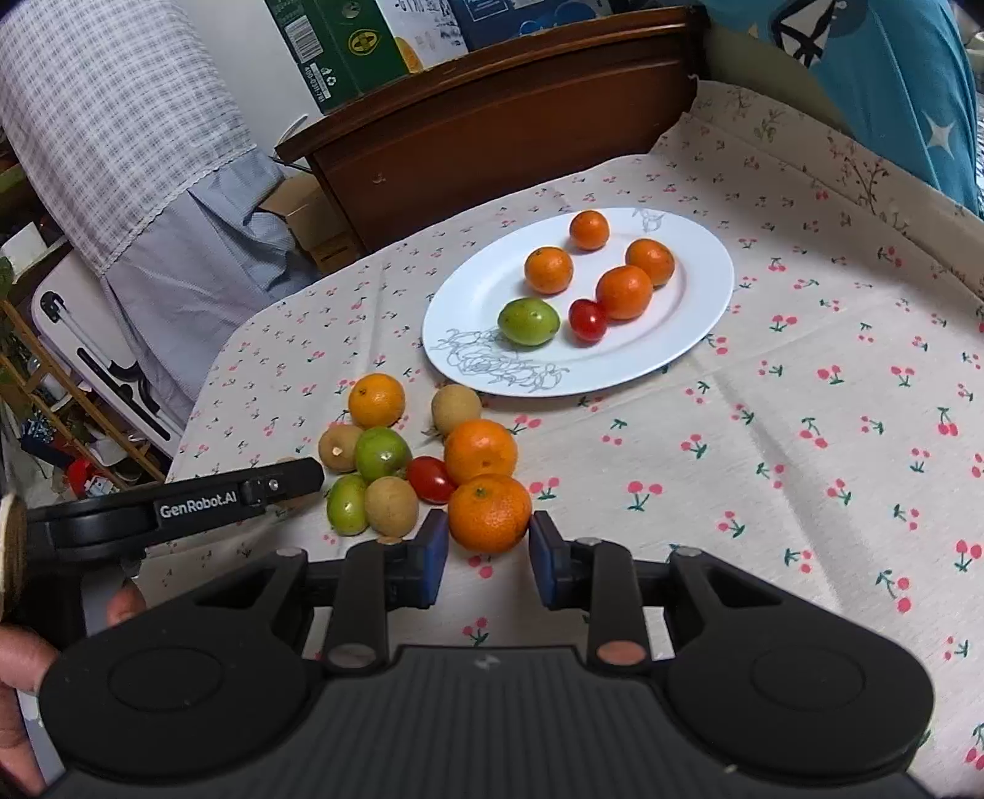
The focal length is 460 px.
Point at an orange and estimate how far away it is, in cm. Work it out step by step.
Position in the image: (490, 509)
Opposite edges: (481, 552), (496, 475)
Size in pixels = sqrt((496 - 481)^2 + (552 - 475)^2) = 78 px
Real size ≈ 2.6 cm
Depth = focal length * real size / size in pixels = 460 * 2.6 / 78 = 15.3 cm
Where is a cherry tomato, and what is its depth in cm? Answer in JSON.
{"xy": [589, 322], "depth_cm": 23.8}
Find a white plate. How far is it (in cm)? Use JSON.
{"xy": [462, 342], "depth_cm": 28.1}
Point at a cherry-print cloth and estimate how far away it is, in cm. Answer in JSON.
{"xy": [811, 445], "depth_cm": 15.9}
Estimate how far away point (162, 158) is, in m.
0.477
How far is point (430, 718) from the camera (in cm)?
4.5
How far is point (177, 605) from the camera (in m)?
0.059
